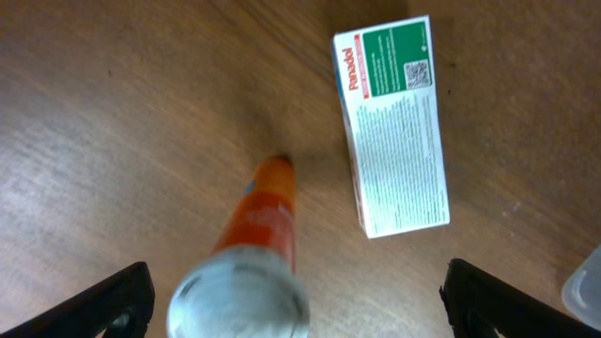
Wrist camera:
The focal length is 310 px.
Question: Up or down in my own frame, to aim at the box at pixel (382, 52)? Reply in plain English.
Answer: Go up.

Question: Along the approach direction, how far must the gripper still advance to reach the box in centimeters? Reply in plain English.
Answer: It's 10.2cm.

Question: left shift needed to align gripper with the box? (Y/N)
Answer: N

